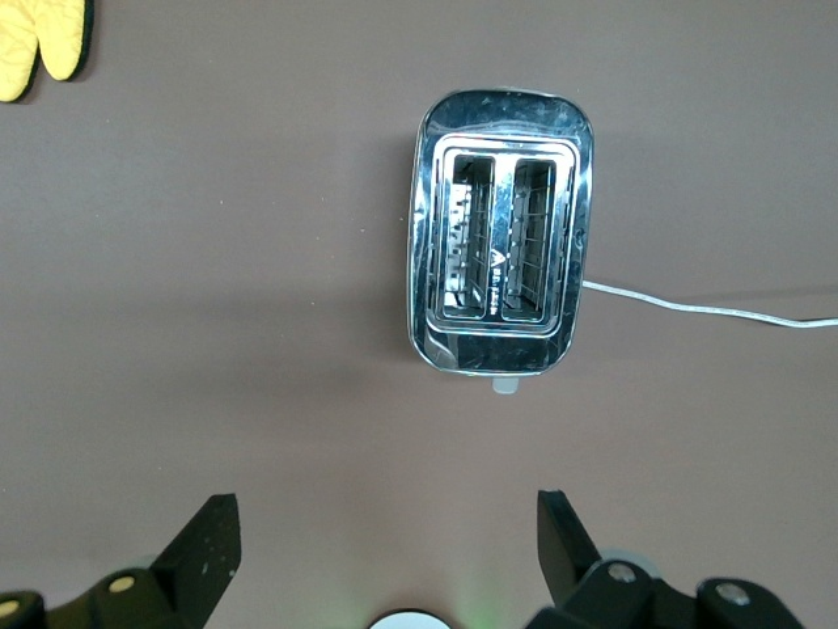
Find the true width of the toaster. Give it in meters.
=> 0.156 meters
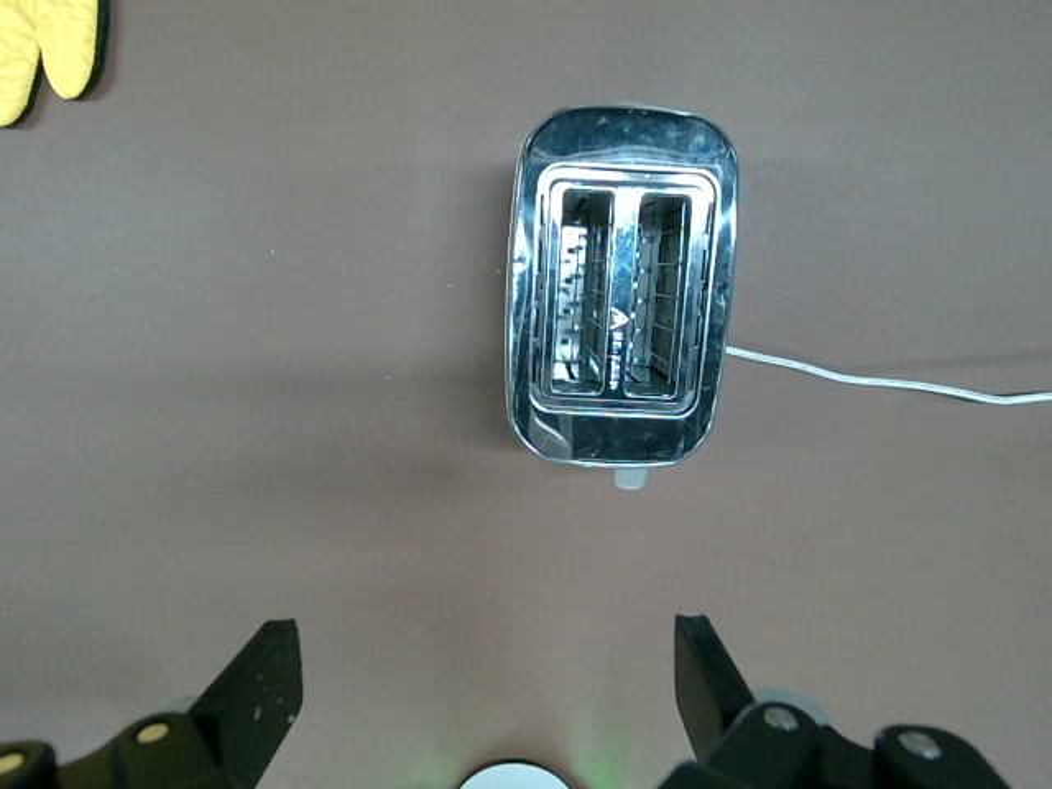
Find the true width of the chrome-topped toaster. Give it in meters.
=> 0.157 meters
